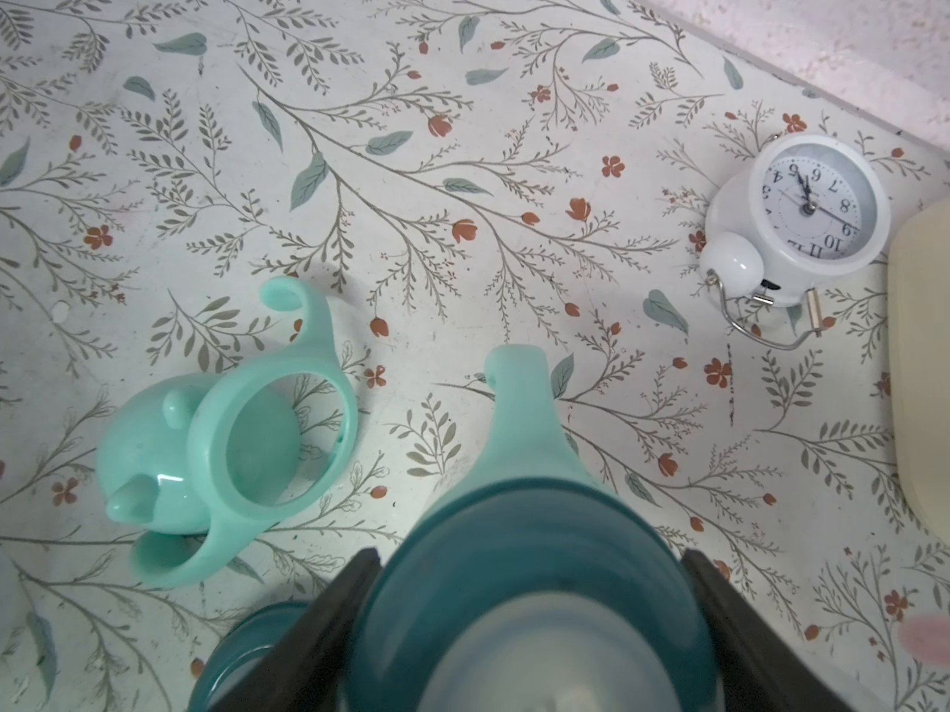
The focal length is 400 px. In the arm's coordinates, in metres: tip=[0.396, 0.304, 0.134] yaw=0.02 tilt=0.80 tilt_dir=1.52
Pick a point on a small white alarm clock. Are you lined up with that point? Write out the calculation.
Small white alarm clock: pixel (811, 215)
Spot straight below the gripper: (514, 534)
Error right in the image ≈ 0.165 m
Error up in the image ≈ 0.162 m
Image right, in the arm's axes = (cos(yaw), sin(yaw)) = (cos(0.02), sin(0.02)) = (1.000, 0.020)
Image up, in the arm's axes = (-sin(yaw), cos(yaw)) = (-0.020, 1.000)
Move = error right * image right + error up * image up = 0.165 * (1.000, 0.020) + 0.162 * (-0.020, 1.000) = (0.162, 0.165) m
Target = tip + move = (0.396, 0.304) + (0.162, 0.165) = (0.558, 0.469) m
Length of the move = sqrt(0.162^2 + 0.165^2) = 0.231 m
Lined up (within 0.02 m)? 0.231 >= 0.02, so no
